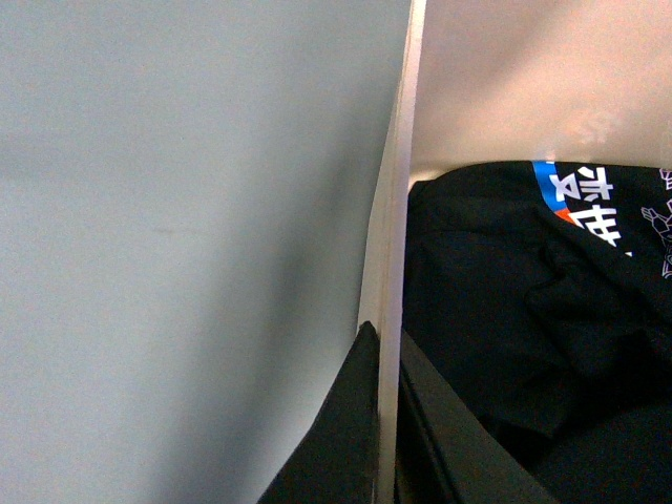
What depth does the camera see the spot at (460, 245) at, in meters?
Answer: Its depth is about 0.286 meters.
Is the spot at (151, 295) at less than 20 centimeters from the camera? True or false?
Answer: false
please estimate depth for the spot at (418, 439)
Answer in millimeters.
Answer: About 68 millimeters from the camera.
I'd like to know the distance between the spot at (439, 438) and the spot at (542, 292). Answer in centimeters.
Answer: Somewhere around 24.4 centimeters.
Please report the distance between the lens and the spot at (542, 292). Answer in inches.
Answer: Somewhere near 10.9 inches.
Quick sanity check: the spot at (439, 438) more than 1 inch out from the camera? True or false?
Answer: true
